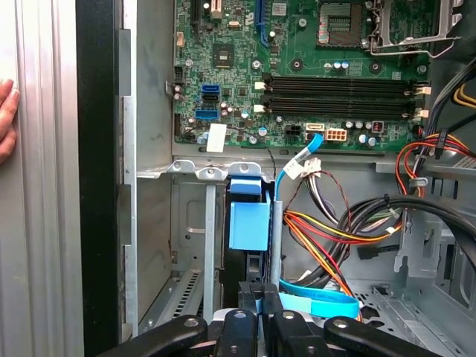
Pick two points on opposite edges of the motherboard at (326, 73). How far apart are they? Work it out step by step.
Physical size: about 24.3 cm
Edge pixels: (174, 70), (427, 76)
Size in pixels = sqrt((427 - 174)^2 + (76 - 70)^2) = 253 px
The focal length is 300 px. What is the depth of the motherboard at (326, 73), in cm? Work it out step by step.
Depth = focal length * physical size / size in pixels = 300 * 24.3 / 253 = 28.8 cm
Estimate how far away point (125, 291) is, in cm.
15.7
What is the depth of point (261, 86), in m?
0.27
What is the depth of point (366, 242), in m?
0.24
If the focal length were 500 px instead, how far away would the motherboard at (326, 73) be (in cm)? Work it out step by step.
Depth = focal length * physical size / size in pixels = 500 * 24.3 / 253 = 48.0 cm
